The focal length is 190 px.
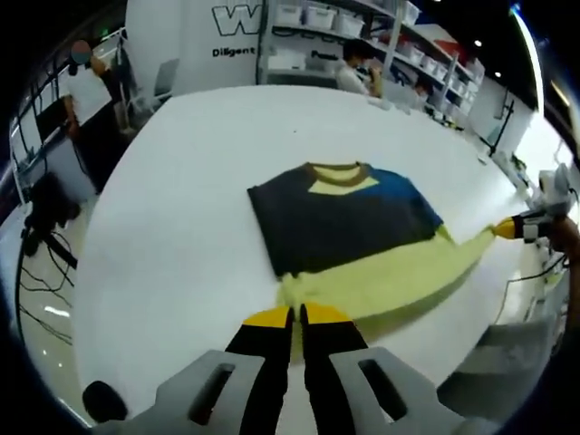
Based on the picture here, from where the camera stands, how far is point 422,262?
24.0cm

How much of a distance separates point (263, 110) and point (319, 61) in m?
2.332

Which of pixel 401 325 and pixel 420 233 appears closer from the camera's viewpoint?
pixel 401 325

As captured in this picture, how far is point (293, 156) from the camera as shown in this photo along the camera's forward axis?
0.385m

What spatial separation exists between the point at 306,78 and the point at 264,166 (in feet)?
7.603

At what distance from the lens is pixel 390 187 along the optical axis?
0.350 metres

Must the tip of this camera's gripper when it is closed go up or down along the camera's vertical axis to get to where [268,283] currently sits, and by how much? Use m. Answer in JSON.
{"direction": "down", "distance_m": 0.026}

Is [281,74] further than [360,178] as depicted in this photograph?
Yes

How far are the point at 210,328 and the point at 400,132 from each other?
80.1 cm

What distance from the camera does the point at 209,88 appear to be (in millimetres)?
1844

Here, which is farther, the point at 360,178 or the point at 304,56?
the point at 304,56

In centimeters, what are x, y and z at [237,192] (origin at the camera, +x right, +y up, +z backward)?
(-9.1, 4.0, -30.2)

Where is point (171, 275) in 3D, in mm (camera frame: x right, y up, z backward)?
(-155, -73, -201)

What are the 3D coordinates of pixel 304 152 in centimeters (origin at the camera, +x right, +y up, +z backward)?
(2.4, 13.9, -39.9)

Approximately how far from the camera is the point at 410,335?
179 millimetres

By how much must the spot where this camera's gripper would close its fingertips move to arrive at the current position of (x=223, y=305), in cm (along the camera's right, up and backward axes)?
(-7.7, -4.9, -6.6)

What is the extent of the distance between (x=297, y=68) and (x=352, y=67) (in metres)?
0.898

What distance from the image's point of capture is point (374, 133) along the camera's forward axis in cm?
54.3

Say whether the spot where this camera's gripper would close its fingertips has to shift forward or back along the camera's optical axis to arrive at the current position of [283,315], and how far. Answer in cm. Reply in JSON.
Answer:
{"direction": "back", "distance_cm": 2.8}

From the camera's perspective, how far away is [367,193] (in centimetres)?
33.0

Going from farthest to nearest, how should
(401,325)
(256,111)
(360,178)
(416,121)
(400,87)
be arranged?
(400,87)
(416,121)
(256,111)
(360,178)
(401,325)

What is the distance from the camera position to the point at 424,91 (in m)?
1.598

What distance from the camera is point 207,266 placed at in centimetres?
21.7

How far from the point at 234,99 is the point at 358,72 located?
1092 millimetres

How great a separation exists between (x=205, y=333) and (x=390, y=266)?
0.245m

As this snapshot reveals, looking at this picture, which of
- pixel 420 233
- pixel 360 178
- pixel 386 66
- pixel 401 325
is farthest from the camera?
pixel 386 66

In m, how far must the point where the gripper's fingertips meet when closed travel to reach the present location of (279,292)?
0.091
